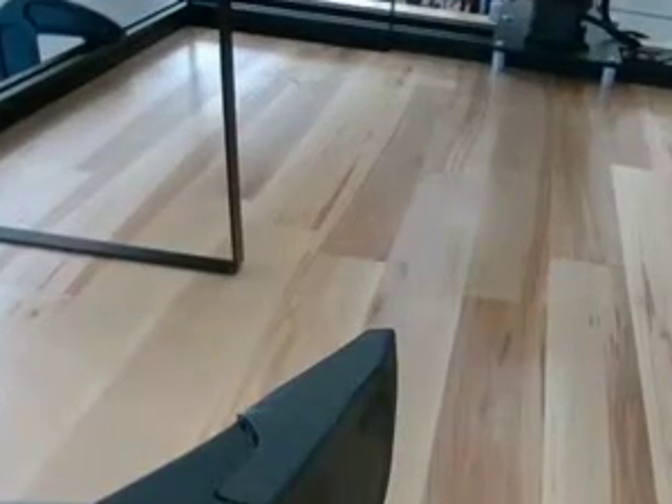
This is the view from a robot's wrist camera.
[request] i need the depth for the spot at pixel x=657, y=446
[reply] 290 millimetres
[request] i need the depth for the spot at pixel x=570, y=28
[reply] 685 millimetres
[request] i need the depth for the spot at pixel x=48, y=276
[reply] 396 millimetres
[request] i need the depth for the spot at pixel x=57, y=444
[reply] 302 millimetres
[request] i need the depth for the spot at pixel x=509, y=184
[reply] 492 millimetres
[request] i need the depth for the spot at pixel x=86, y=137
[reply] 538 millimetres
[request] Along the viewing direction, how far away is the spot at pixel x=538, y=14?
[reply] 692 millimetres
